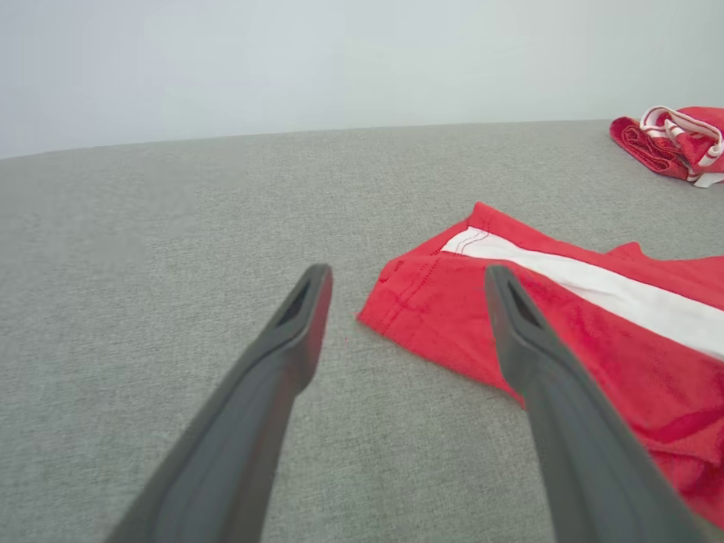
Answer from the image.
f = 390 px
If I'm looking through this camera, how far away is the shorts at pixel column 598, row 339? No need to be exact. Roughly 193 mm.
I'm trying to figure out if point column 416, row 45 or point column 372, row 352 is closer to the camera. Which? Point column 372, row 352.
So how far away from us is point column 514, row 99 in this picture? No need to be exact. Roughly 579 mm.
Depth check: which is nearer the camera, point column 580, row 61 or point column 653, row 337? Point column 653, row 337.
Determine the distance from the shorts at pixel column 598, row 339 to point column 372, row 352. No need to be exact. Roughly 123 mm.
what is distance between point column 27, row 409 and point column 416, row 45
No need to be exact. Roughly 540 mm.
